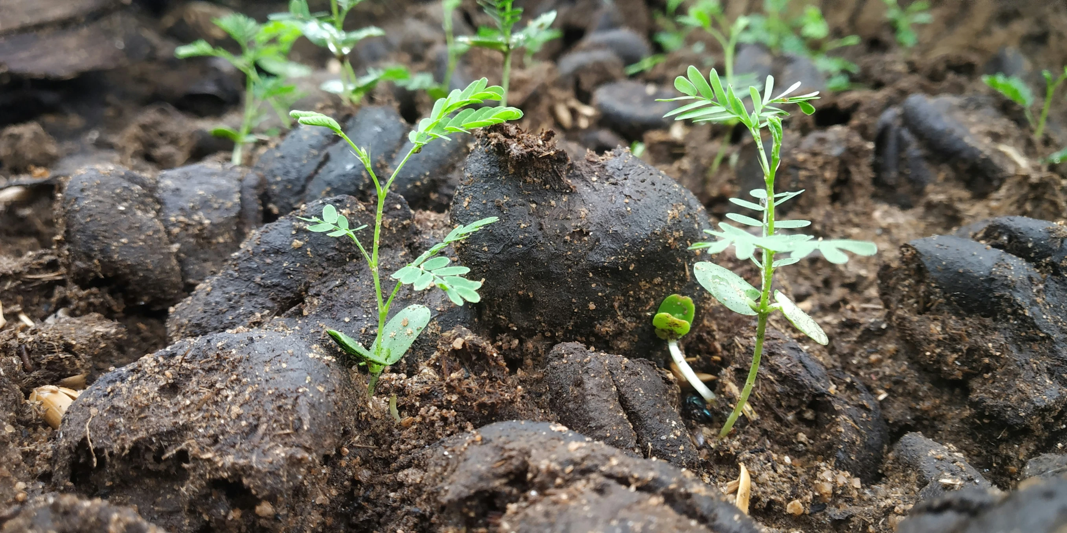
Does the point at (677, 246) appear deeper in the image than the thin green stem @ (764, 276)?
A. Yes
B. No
A
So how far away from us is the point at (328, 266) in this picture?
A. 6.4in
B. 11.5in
A
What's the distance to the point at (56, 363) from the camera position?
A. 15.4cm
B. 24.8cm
A
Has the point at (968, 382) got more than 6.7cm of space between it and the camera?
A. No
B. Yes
B
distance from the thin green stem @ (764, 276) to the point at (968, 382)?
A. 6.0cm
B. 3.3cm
A
